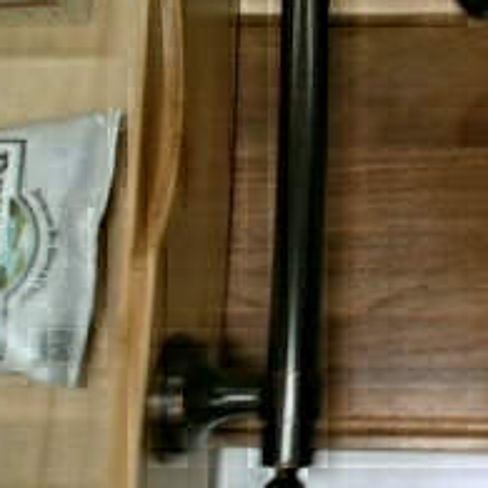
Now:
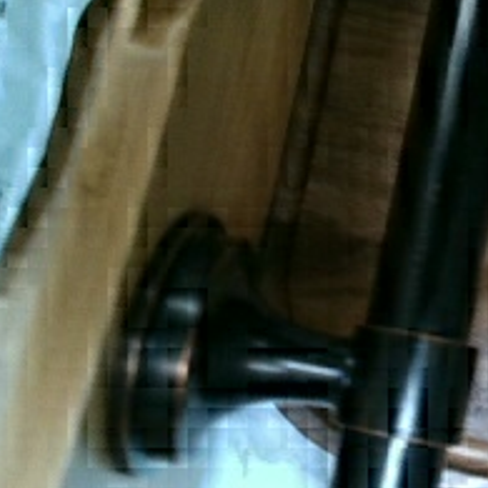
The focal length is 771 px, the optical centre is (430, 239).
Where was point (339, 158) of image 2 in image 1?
hidden
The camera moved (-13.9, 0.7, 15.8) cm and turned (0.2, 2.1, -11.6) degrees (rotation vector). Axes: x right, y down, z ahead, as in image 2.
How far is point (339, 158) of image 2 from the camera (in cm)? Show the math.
In image 1: hidden, so can't triangulate
Depth by eye ≈ 23.1 cm
